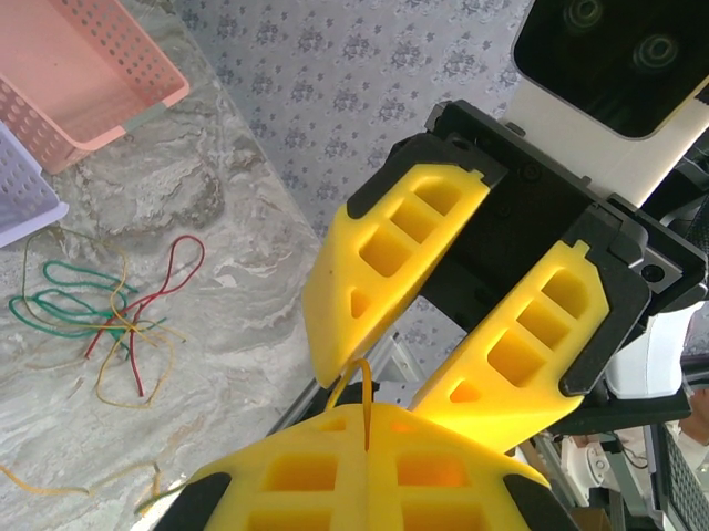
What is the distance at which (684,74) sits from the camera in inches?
3.90

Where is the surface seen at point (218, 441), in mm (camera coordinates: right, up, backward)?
(-174, -217, -533)

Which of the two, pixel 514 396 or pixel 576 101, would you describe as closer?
pixel 514 396

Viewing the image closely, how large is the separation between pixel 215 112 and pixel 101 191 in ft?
0.90

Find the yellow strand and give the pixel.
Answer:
(365, 393)

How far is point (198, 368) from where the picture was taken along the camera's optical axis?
1.796ft

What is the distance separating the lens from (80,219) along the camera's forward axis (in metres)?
0.50

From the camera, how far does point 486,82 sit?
0.65m

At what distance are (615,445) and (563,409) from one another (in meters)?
0.85

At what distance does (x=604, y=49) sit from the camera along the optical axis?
107 millimetres

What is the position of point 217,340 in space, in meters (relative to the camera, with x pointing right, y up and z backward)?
(-0.191, -0.100, -0.583)

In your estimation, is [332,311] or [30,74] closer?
[332,311]

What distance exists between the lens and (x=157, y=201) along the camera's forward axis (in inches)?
23.07

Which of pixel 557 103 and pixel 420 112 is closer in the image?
pixel 557 103

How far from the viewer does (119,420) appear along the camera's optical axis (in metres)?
0.46

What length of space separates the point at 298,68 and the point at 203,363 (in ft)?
1.74

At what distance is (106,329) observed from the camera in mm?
479

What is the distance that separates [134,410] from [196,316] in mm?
139
